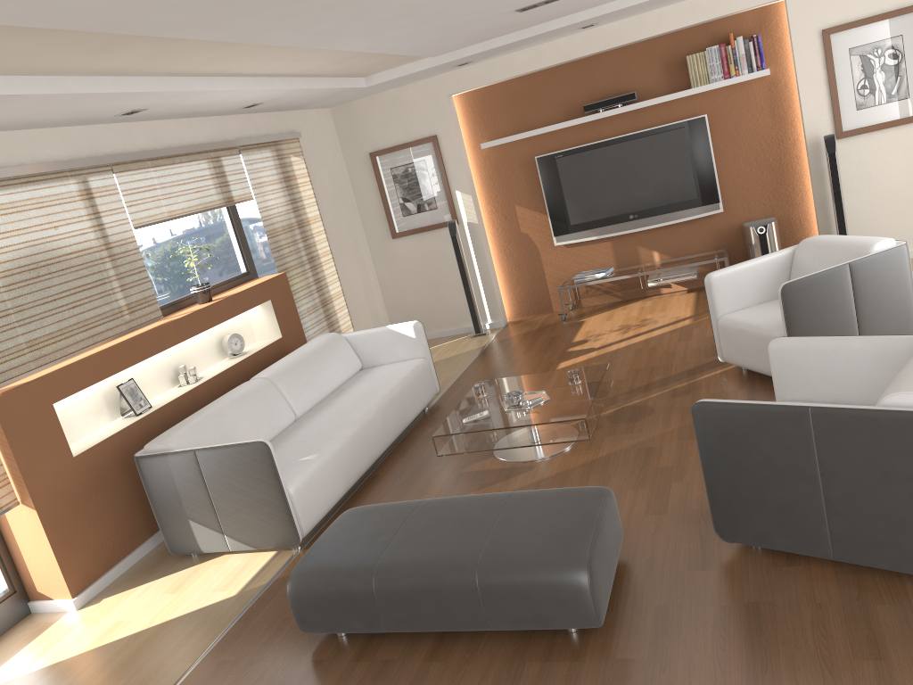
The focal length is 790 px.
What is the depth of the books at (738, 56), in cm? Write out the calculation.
Edges: (735, 40), (741, 75)
Real span ≈ 29.8 cm
Span in the image = √((741 - 735)² + (75 - 40)²) = 36 px
Distance = focal length × real span / span in the image = 790 × 29.8 / 36 = 653.9 cm
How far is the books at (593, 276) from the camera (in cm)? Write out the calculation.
Edges: (573, 278), (613, 271)
Real span ≈ 39.3 cm
Span in the image = √((613 - 573)² + (278 - 271)²) = 41 px
Distance = focal length × real span / span in the image = 790 × 39.3 / 41 = 757.2 cm
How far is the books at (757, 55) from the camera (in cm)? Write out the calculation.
Edges: (756, 34), (759, 70)
Real span ≈ 30.6 cm
Span in the image = √((759 - 756)² + (70 - 34)²) = 36 px
Distance = focal length × real span / span in the image = 790 × 30.6 / 36 = 671.5 cm
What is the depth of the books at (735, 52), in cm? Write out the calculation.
Edges: (732, 32), (737, 76)
Real span ≈ 37.8 cm
Span in the image = √((737 - 732)² + (76 - 32)²) = 44 px
Distance = focal length × real span / span in the image = 790 × 37.8 / 44 = 678.7 cm
